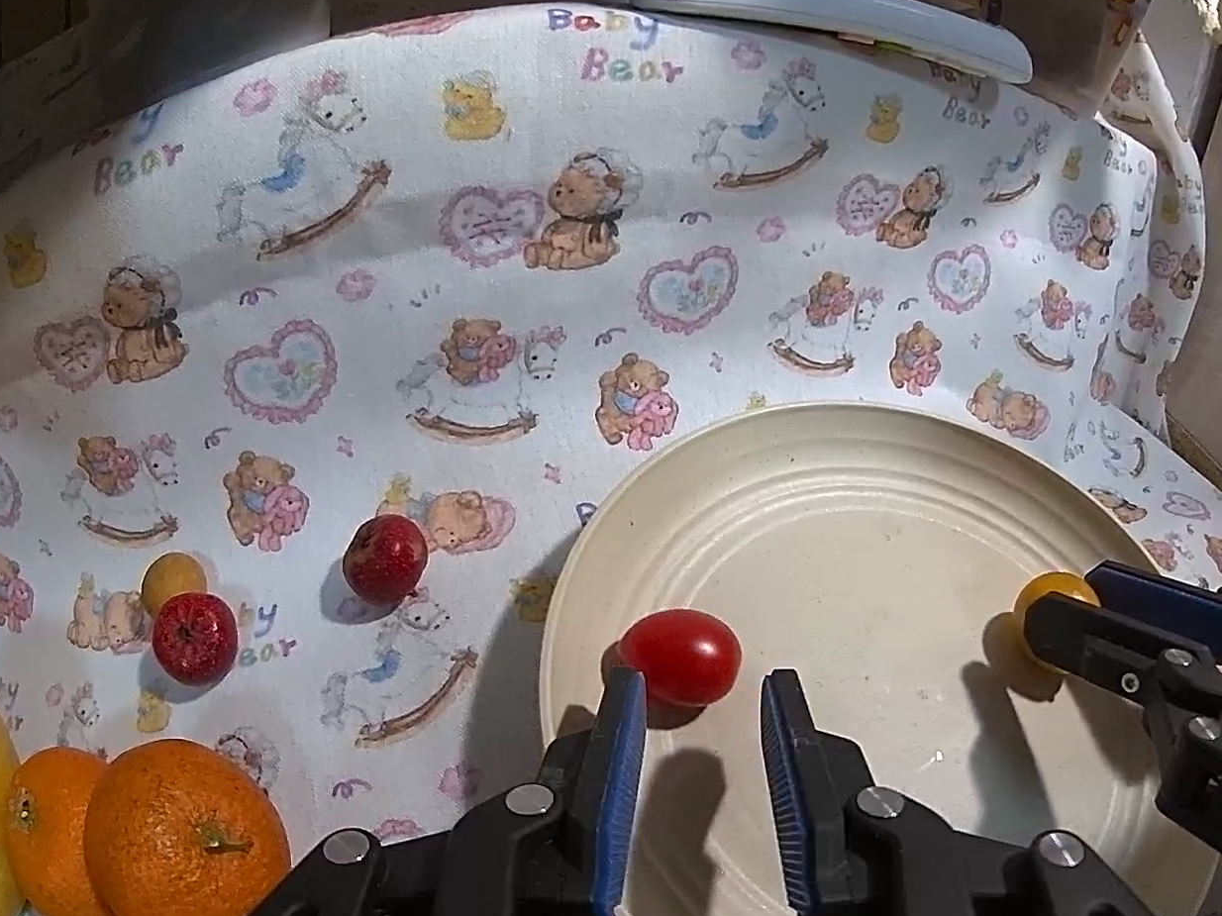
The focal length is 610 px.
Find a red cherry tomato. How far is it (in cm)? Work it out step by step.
Pixel: (680, 658)
Opposite edges: (618, 651), (741, 665)
Apparent span = sqrt((741 - 618)**2 + (665 - 651)**2) = 124 px
Physical span ~ 2.9 cm
Depth = focal length * physical span / apparent span = 610 * 2.9 / 124 = 14.3 cm
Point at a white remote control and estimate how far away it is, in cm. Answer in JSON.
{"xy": [829, 17], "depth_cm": 12.6}
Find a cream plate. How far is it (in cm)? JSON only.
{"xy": [898, 502], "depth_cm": 19.7}
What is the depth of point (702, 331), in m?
0.205
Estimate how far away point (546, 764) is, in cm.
8.9
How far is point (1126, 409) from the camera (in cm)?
33.0
